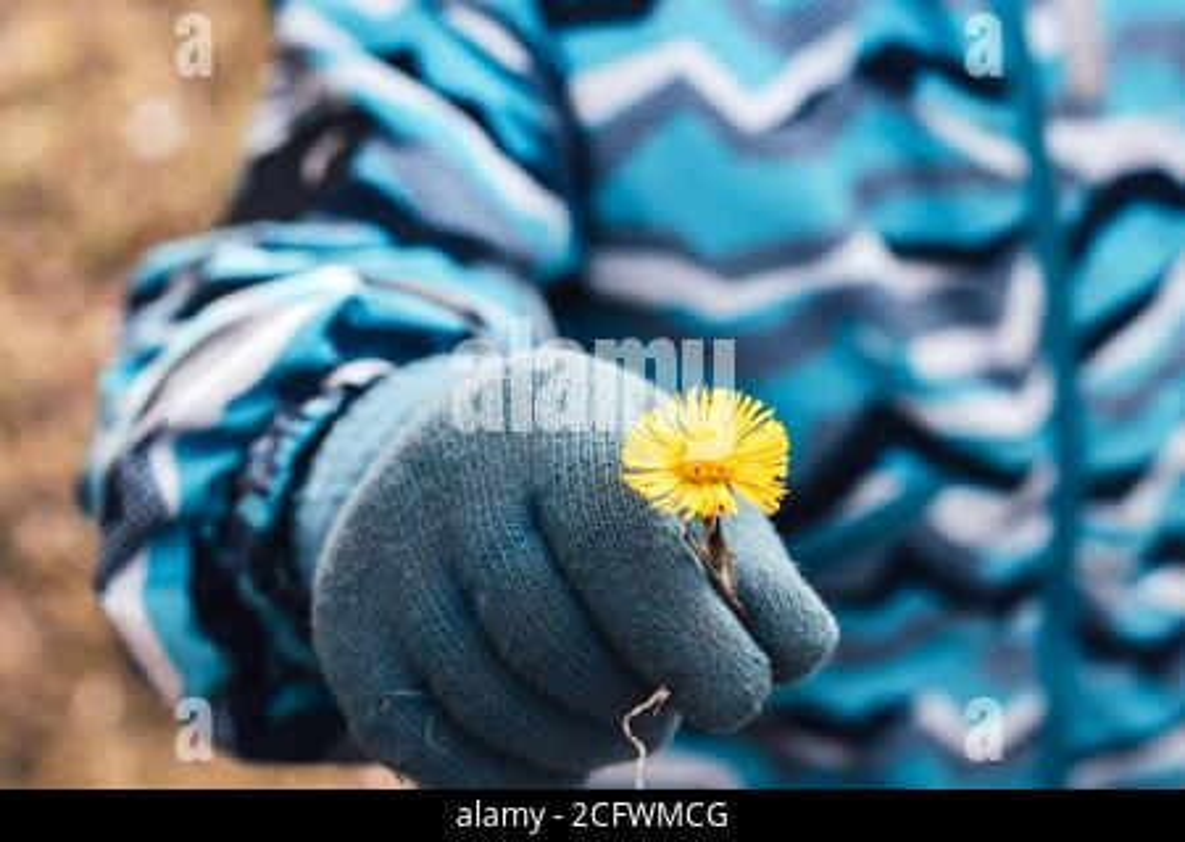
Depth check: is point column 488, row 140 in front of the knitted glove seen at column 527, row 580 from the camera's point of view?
No
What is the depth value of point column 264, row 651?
55 cm
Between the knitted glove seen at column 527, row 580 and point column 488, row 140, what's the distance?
16 cm
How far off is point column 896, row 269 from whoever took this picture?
59 cm
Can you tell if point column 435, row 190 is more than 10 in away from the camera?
Yes
